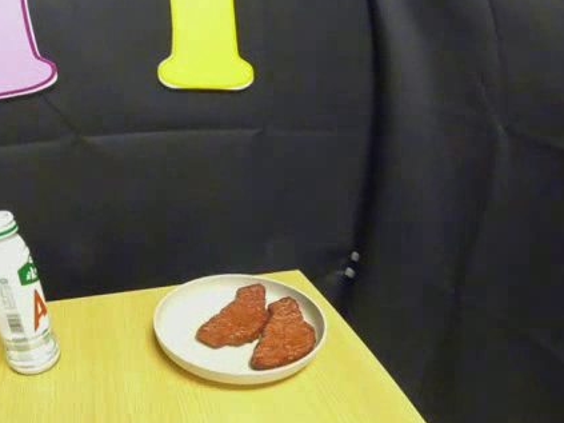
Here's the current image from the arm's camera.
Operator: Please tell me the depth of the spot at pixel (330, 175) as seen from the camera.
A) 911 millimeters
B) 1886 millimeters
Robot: A
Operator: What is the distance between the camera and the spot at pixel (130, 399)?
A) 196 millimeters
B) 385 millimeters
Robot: B
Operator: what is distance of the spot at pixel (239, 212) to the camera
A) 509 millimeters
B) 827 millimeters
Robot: B
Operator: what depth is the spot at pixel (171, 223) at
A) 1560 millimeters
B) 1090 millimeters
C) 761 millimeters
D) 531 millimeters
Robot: C
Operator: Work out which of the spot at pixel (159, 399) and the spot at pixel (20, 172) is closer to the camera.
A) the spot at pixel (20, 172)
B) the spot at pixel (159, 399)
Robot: B
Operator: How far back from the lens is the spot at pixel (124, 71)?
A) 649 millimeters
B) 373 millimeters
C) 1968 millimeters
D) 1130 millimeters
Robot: A
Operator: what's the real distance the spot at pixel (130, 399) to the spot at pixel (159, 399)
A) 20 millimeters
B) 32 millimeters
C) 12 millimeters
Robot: B
